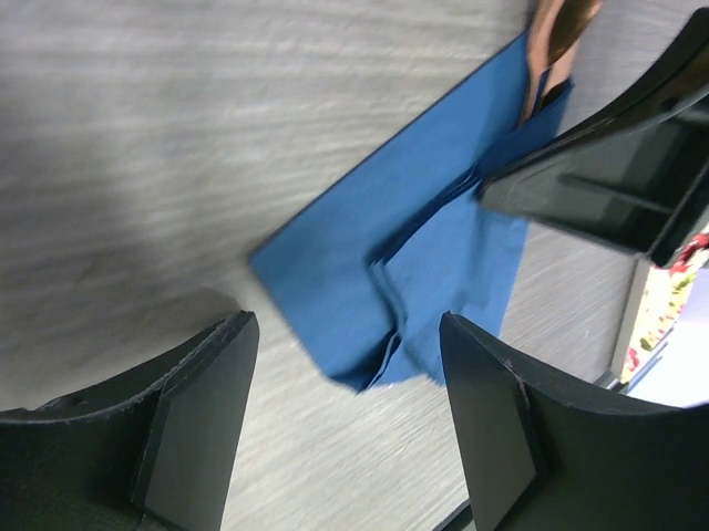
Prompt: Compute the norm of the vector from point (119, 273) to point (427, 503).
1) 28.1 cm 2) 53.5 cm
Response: 1

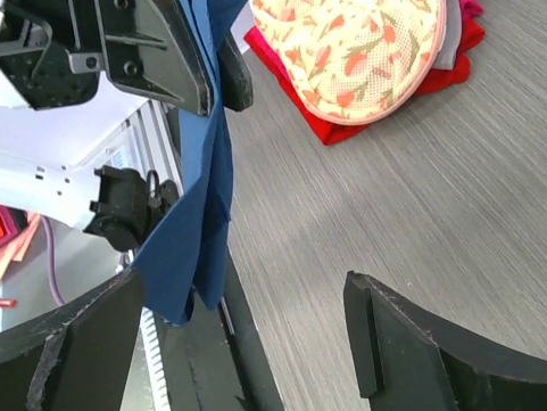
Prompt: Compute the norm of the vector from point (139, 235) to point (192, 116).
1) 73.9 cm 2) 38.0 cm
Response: 2

